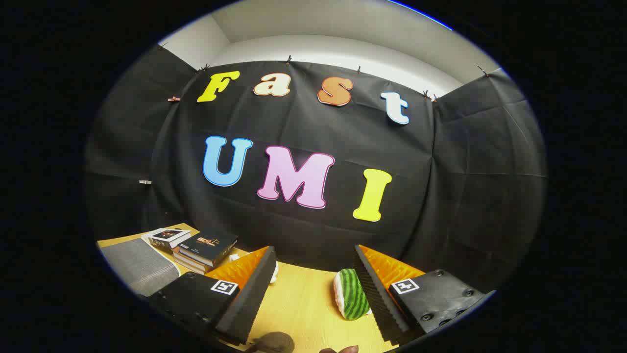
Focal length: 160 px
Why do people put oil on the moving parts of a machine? Oil reduces friction, so the parts move smoothly and wear out more slowly.
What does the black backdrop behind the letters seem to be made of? Dark fabric or cloth
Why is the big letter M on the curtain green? It's actually pink, not green.
How far off is pixel (377, 249) from whoever took this picture in centimetres? Leave out the unit. 83.9
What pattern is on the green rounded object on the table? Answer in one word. Stripes
Estimate how far from the lens the watermelon slice toy at (351, 294) is. Answer in centimetres. Leave out the unit. 34.5
